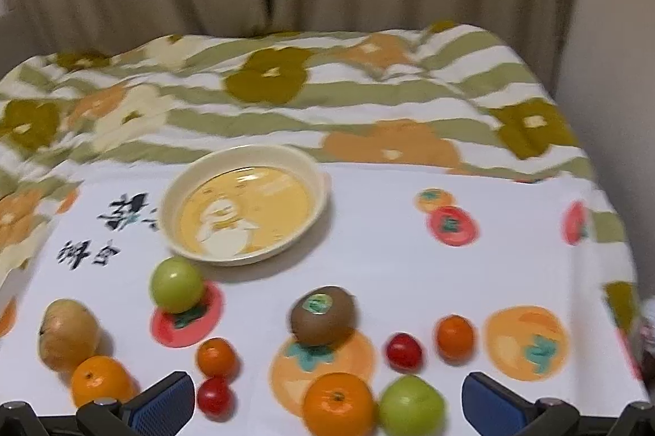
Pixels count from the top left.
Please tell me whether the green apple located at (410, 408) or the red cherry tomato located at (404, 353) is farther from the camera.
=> The red cherry tomato.
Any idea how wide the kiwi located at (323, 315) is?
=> 2.4 inches.
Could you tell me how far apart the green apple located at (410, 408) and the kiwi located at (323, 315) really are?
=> 4.4 inches.
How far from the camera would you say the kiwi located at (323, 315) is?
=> 14.2 inches.
